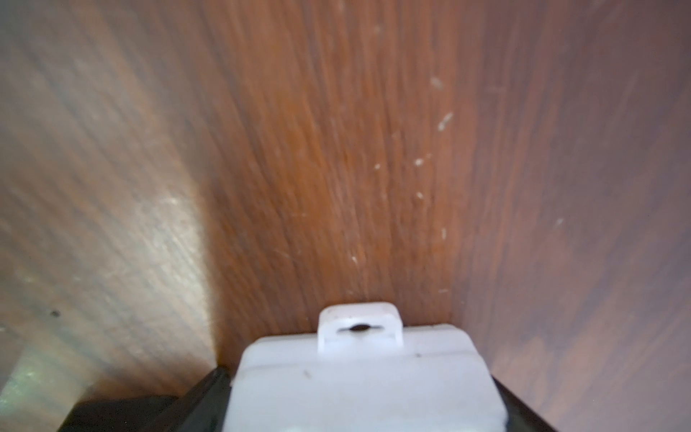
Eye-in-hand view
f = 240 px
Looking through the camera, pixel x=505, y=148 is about 6cm away.
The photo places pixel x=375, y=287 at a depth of 7cm.
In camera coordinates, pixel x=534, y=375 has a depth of 12cm.
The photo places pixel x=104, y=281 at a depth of 7cm.
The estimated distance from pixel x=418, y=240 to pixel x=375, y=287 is 2cm.
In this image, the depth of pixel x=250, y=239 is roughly 6cm.
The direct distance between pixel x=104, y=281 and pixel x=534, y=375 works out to 18cm.
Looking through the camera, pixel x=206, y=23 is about 4cm away.
